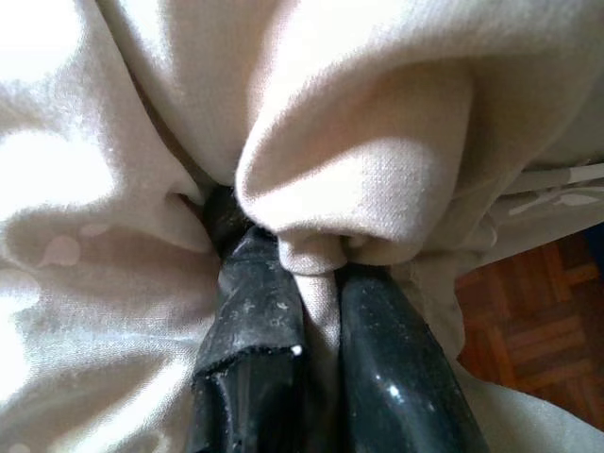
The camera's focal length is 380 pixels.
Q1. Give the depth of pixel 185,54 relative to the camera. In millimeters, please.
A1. 56 millimeters, roughly.

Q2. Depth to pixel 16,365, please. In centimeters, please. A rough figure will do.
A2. Estimated at 8 centimeters.

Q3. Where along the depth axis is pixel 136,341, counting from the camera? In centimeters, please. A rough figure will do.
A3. Pixel 136,341 sits about 8 centimeters away.

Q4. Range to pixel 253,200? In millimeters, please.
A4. Its depth is about 61 millimeters.

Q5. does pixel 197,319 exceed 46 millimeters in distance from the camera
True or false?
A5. True.

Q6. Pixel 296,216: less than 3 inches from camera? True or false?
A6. True.

